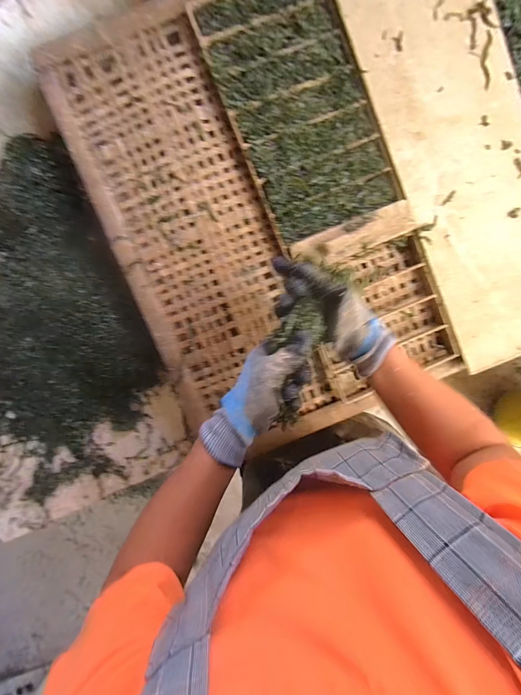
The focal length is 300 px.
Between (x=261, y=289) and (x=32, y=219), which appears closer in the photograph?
(x=261, y=289)

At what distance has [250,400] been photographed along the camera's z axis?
12.84 inches

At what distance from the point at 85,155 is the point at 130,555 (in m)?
0.612

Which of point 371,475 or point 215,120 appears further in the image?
point 215,120

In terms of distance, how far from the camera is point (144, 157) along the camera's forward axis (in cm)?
52.0

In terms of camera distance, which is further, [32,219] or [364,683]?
[32,219]

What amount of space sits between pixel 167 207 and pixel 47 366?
0.412 metres

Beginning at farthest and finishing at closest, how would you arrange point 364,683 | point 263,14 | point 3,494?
point 3,494 → point 263,14 → point 364,683

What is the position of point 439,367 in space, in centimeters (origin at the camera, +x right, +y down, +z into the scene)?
(34.3, 3.6, 56.1)

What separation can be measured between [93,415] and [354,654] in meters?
0.643

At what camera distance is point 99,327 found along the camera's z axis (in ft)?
1.980

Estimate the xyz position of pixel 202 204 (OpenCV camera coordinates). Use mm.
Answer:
(-101, -253, 524)

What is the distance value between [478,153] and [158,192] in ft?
1.816

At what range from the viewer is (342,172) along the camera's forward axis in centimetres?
50.3

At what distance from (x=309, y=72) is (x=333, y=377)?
1.716 ft

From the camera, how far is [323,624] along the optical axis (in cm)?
17.8

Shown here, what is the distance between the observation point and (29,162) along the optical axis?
0.632m

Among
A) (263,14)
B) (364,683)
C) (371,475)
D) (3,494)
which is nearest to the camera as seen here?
(364,683)

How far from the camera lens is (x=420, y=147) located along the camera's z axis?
488mm

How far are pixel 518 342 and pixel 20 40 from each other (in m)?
1.043

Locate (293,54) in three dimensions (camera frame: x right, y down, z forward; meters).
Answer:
(0.056, -0.490, 0.483)

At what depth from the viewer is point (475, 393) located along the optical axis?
1172mm

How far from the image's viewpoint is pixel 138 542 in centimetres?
31.4
